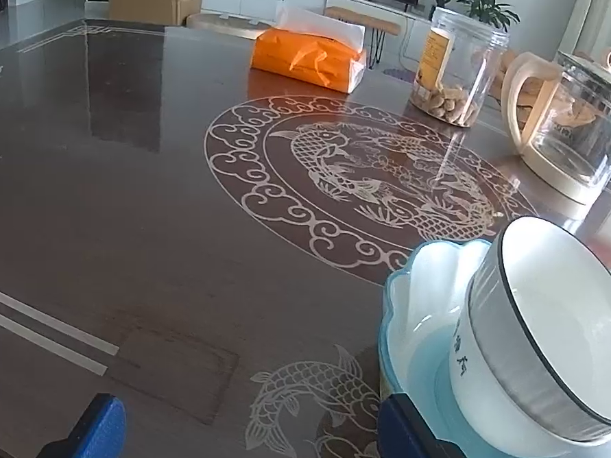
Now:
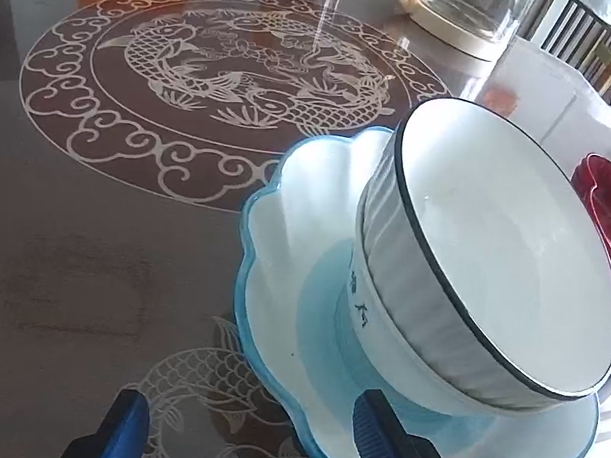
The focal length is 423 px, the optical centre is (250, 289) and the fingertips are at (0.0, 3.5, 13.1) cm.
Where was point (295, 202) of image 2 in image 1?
[420, 284]
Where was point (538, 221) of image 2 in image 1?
[592, 312]
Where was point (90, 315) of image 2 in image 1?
[245, 319]
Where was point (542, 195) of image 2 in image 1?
[597, 295]
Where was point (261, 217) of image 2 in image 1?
[398, 289]
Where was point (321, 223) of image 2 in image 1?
[436, 304]
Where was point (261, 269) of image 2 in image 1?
[394, 326]
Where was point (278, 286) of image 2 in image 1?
[398, 342]
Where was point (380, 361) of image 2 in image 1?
[468, 401]
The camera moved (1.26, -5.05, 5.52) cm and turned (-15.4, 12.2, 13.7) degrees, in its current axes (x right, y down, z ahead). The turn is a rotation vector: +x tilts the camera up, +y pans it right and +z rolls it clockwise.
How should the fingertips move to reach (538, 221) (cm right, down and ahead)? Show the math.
In image 1: (592, 312)
Lens distortion: too large to triangulate
Depth by eye: about 14.5 cm
Right of the camera: about 12.0 cm
Down from the camera: about -2.8 cm
From the fingertips = (right, down, depth) - fingertips = (12.0, -2.8, 14.5) - (0.0, 3.5, 13.1) = (12.0, -6.3, 1.4) cm
Between the fingers? no
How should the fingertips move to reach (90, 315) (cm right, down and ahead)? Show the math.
In image 1: (245, 319)
Lens distortion: small
Without the rotation = (245, 319) rotated by (15.4, -12.2, -13.7) degrees = (146, 216)
Shift in y = 216 - 315 = -99 px
Pixels from centre = 216 - 289 = -73 px
Depth = (focal length * move down - pixels from centre * move ahead) / shift = (423 * (-5.05) - (-73) * 5.52) / (-99) = (-2136.15 - (-402.96)) / (-99) = -1733.19 / (-99) = 17.5 cm
Right of the camera: about -7.0 cm
Down from the camera: about 1.1 cm
From the fingertips = (right, down, depth) - fingertips = (-7.0, 1.1, 17.5) - (0.0, 3.5, 13.1) = (-7.0, -2.4, 4.4) cm
Between the fingers? no
